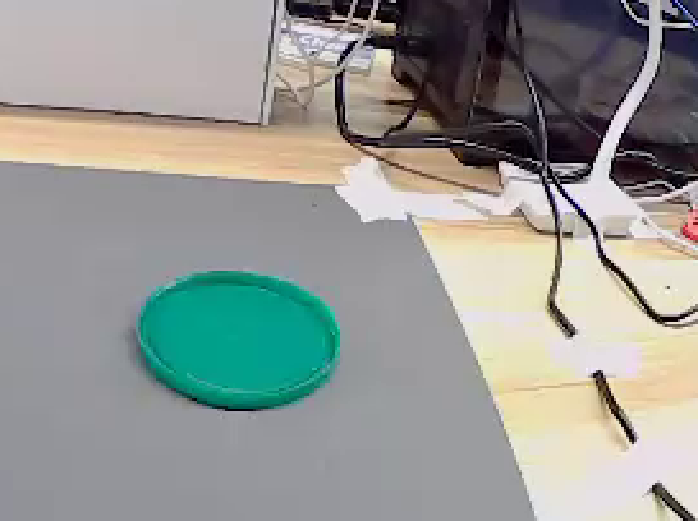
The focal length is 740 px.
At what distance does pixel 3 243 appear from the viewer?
0.331 m

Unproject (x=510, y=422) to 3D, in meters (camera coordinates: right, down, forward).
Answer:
(0.074, 0.071, 0.288)

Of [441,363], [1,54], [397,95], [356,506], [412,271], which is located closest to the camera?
[356,506]

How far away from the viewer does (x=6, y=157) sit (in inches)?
16.10

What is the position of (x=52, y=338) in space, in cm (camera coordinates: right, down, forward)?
(-12.0, 3.4, 28.0)

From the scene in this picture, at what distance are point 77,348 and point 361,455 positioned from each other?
123mm

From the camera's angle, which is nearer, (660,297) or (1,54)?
(660,297)

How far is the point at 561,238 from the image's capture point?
0.424m

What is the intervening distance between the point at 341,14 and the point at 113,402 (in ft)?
2.350

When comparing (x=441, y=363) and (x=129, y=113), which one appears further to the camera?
(x=129, y=113)

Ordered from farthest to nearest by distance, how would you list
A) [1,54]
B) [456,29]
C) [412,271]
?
1. [456,29]
2. [1,54]
3. [412,271]

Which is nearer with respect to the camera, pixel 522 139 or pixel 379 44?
pixel 522 139

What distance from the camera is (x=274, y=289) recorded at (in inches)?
13.17

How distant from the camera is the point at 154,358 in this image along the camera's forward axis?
0.275m

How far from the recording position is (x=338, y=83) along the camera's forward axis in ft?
1.915

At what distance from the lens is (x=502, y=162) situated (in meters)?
0.508

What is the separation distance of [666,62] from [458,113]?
22.1cm

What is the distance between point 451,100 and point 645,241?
199 millimetres

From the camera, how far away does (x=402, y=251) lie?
397 mm

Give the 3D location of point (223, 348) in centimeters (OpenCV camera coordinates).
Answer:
(-5.0, 3.6, 29.3)

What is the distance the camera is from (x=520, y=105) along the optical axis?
51.4 centimetres

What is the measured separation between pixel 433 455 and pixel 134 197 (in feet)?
0.763

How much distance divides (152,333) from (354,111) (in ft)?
1.118
